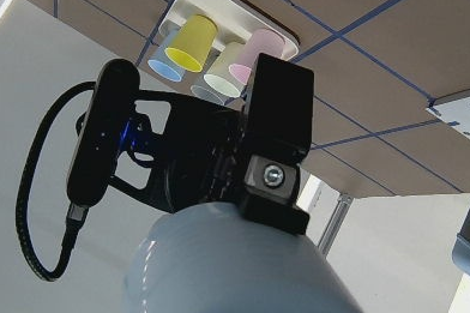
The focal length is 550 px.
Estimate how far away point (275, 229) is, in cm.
17.4
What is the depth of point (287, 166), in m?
0.203
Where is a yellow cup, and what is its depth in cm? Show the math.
Pixel: (188, 48)
Edge pixels: (180, 66), (204, 17)
Span in pixels = √((204 − 180)² + (66 − 17)²) = 55 px
True span ≈ 10.1 cm
Depth = focal length × true span / span in pixels = 550 × 10.1 / 55 = 101.0 cm
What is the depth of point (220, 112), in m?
0.294
